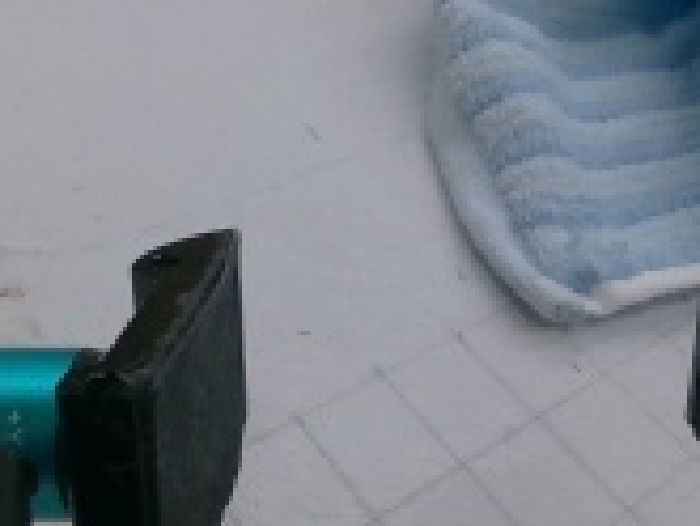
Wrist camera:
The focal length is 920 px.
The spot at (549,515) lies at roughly 160 millimeters from the camera.
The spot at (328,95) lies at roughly 244 millimeters from the camera.
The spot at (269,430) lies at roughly 165 millimeters from the camera.
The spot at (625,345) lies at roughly 192 millimeters from the camera.
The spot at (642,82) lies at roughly 249 millimeters from the camera.
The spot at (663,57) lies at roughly 254 millimeters from the camera.
